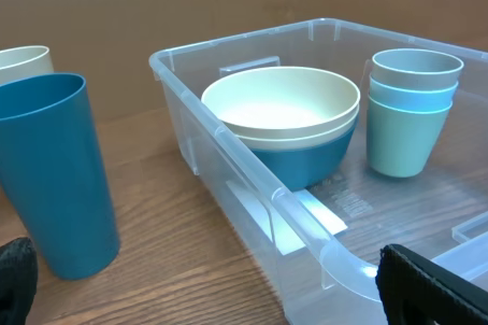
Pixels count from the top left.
Query: If the dark blue tall cup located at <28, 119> were knocked straight sideways toward the farther of the photo's left and right edges, which edge would it head for, left or right?
Result: right
Query: Which image half, left or right, should the arm drop a lid in so it shares a side with the dark blue tall cup?
Result: left
Query: If the robot turned its wrist camera as little as possible so that the container located at <468, 212> ended up dead centre, would it turn right or left?
Result: right
